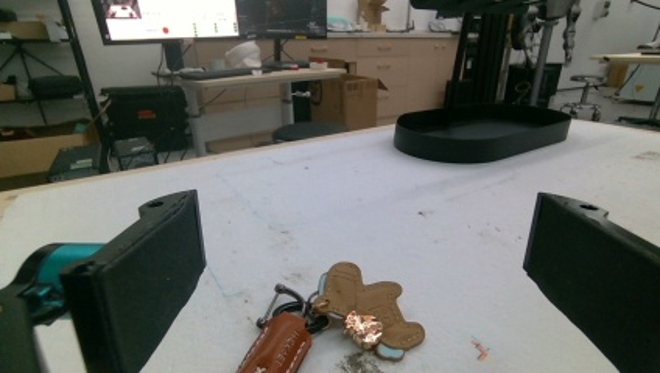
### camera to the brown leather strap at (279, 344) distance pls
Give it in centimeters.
14.7

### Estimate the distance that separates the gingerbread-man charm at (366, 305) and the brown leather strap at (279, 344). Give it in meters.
0.049

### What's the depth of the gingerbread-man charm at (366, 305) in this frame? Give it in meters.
0.173

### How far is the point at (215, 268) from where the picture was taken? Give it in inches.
8.7

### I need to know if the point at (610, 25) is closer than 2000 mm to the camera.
No.

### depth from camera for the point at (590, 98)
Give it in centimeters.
383.5

